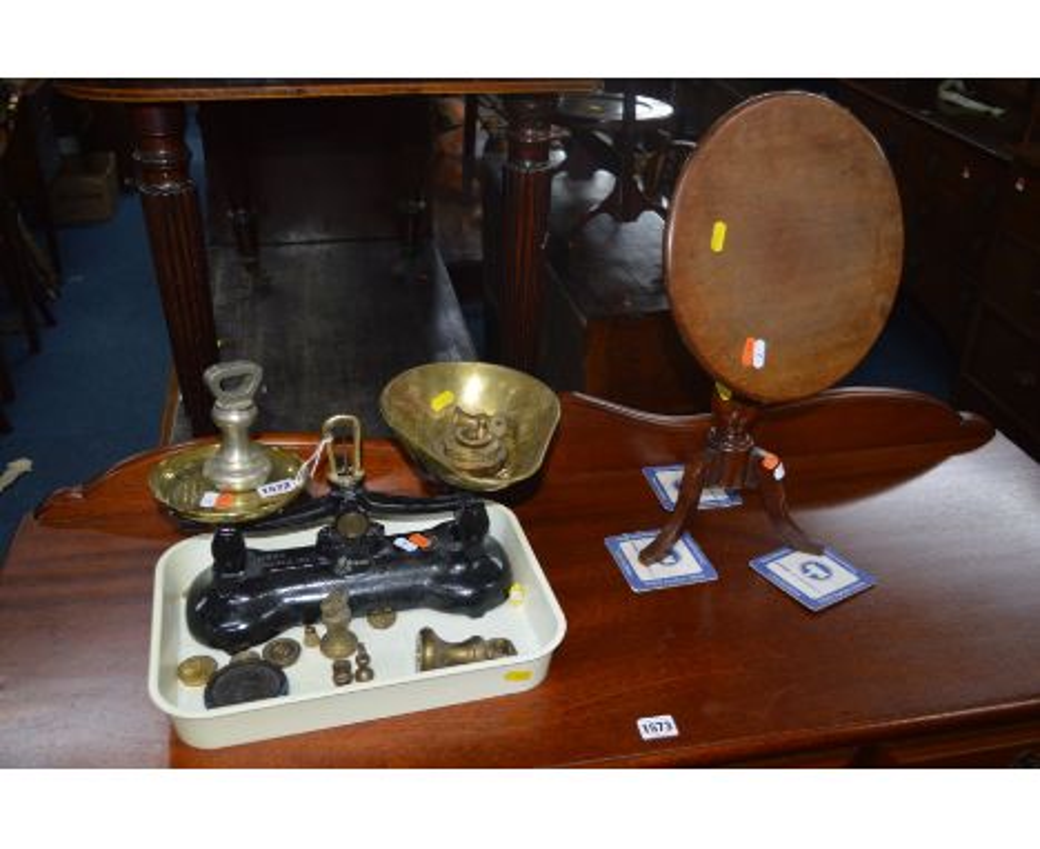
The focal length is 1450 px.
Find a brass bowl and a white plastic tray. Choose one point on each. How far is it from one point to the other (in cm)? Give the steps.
Brass bowl: pixel (472, 421), depth: about 166.0 cm
White plastic tray: pixel (385, 650), depth: about 153.2 cm
Offset across the image: about 25.7 cm
Depth offset = 166.0 - 153.2 = 12.8 cm
Straight-line distance = sqrt(offset across the image^2 + depth offset^2) = sqrt(25.7^2 + 12.8^2) = 28.7 cm
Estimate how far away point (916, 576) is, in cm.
165.8
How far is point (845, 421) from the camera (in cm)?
185.9
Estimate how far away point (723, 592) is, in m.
1.623
